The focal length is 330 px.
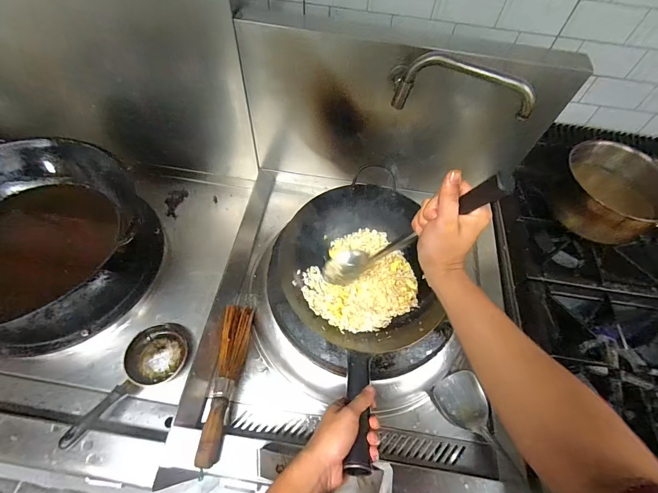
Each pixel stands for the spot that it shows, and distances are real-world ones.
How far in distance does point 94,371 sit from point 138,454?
19.3cm

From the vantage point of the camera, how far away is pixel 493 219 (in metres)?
0.807

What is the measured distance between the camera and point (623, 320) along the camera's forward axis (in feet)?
2.041

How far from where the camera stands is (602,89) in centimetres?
72.3

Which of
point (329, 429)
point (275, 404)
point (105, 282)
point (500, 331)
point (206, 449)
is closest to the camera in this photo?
point (500, 331)

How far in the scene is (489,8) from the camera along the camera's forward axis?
2.041 feet

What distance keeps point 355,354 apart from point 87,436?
48.6 cm

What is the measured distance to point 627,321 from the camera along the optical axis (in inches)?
24.53

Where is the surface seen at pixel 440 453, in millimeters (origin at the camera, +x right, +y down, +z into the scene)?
(201, 375, 590)

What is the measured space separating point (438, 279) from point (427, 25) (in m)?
0.566

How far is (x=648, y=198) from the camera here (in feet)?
2.174

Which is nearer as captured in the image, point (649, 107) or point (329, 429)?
point (329, 429)

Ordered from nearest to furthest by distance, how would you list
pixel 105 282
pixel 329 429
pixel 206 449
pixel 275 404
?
pixel 329 429 < pixel 206 449 < pixel 275 404 < pixel 105 282

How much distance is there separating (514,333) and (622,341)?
43.7 cm

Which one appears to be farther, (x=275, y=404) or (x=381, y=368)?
(x=275, y=404)

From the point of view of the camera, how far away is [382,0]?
63.4 centimetres

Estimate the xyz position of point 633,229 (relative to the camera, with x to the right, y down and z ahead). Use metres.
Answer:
(0.566, -0.031, 0.606)

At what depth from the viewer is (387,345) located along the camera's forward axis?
57.4cm

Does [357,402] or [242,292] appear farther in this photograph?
[242,292]

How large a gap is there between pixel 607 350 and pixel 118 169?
1049 mm

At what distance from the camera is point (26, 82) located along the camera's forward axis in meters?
1.121

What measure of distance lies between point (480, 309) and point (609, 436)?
140mm

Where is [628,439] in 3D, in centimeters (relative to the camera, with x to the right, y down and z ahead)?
(25.4, 16.3, 27.6)
